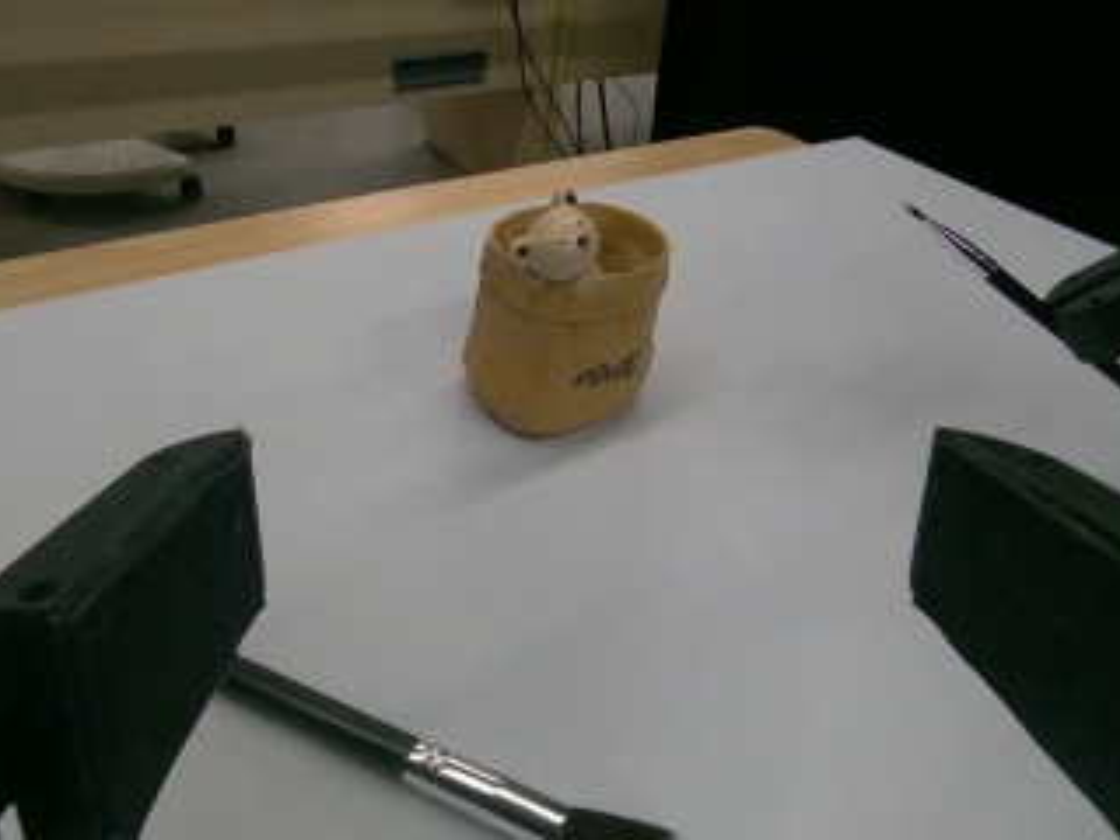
width of the tan pouch-shaped pot (cm): 7.5
